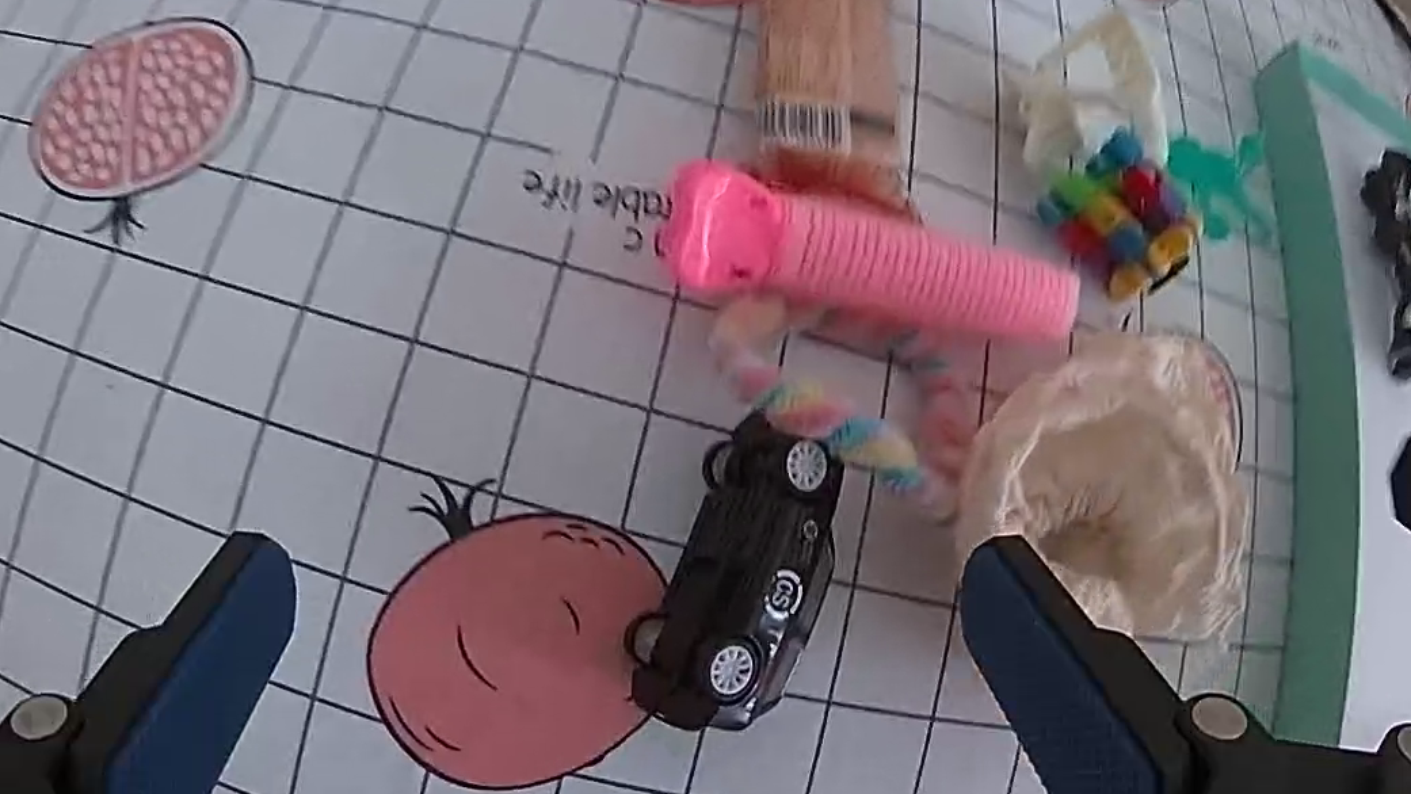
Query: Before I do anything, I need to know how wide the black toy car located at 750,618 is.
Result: about 31 millimeters
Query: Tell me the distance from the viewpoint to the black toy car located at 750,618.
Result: about 153 millimeters
